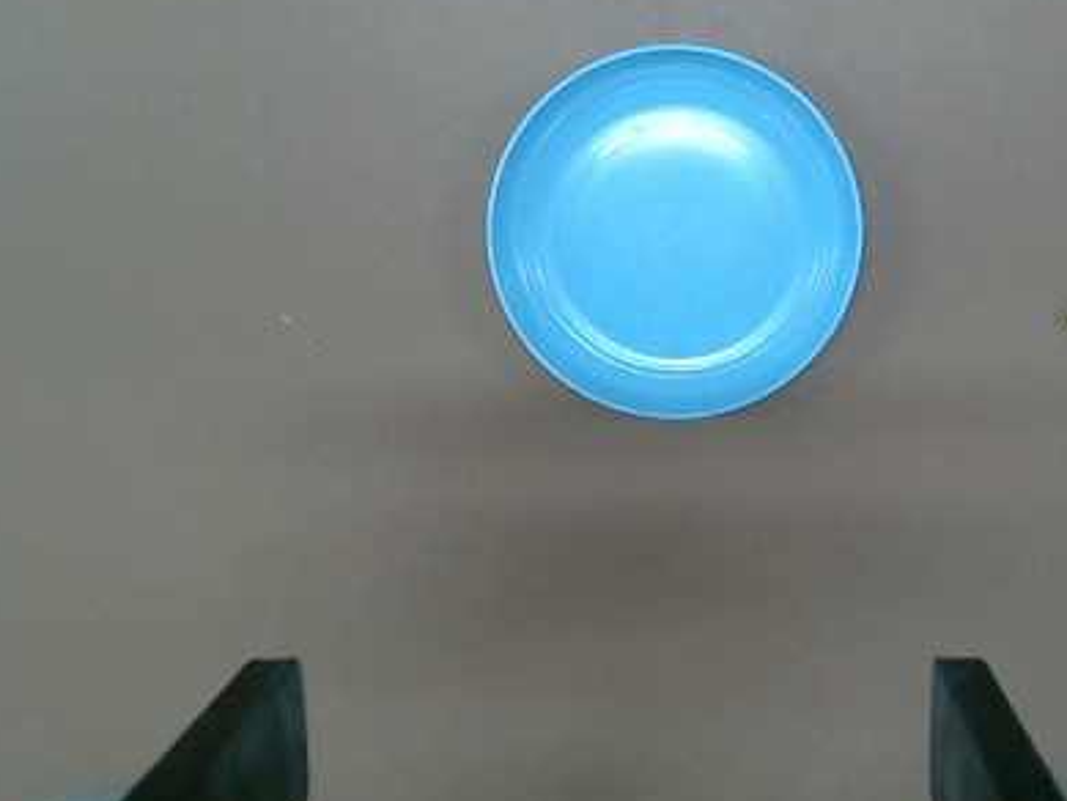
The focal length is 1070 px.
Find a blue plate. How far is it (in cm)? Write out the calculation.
Location: (676, 215)
Opposite edges: (674, 45), (674, 418)
Size in pixels = 418 - 45 = 373 px
True size ≈ 19.7 cm
Distance from the camera = focal length · true size / size in pixels = 1070 · 19.7 / 373 = 56.5 cm
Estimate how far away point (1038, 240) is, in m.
0.582
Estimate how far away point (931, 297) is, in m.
0.587
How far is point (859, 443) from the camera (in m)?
0.596
